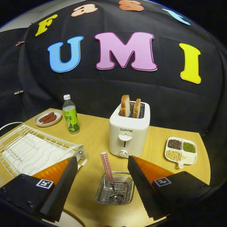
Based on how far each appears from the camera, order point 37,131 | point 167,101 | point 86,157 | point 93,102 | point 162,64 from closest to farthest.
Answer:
point 86,157, point 37,131, point 162,64, point 167,101, point 93,102

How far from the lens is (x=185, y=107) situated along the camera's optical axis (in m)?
0.534

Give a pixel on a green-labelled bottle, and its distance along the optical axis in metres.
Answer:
(71, 115), 0.419 metres

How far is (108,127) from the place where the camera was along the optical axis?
52.6 centimetres

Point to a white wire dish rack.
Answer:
(34, 150)

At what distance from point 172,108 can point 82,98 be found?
59.6 centimetres

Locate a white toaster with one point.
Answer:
(129, 132)

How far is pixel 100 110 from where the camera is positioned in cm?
69.4

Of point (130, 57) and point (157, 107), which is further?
point (157, 107)

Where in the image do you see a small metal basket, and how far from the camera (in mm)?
(116, 188), 215 mm

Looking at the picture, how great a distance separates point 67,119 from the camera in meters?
0.426

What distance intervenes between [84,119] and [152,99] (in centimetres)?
43.2

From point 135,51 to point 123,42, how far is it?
91 mm

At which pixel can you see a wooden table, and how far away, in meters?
(94, 138), 0.441 meters

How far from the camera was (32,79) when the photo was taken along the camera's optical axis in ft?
2.354

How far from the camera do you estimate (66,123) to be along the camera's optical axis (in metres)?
0.556

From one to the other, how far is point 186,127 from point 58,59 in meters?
1.050

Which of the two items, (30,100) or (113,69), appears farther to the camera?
(30,100)

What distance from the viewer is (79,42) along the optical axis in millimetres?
475

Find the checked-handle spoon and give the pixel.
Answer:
[108,172]

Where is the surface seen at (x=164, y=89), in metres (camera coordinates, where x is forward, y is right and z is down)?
(0.526, 0.295, -0.159)

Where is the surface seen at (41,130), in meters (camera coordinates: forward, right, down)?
(0.474, -0.406, 0.111)

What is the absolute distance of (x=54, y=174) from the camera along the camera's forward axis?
0.077 m
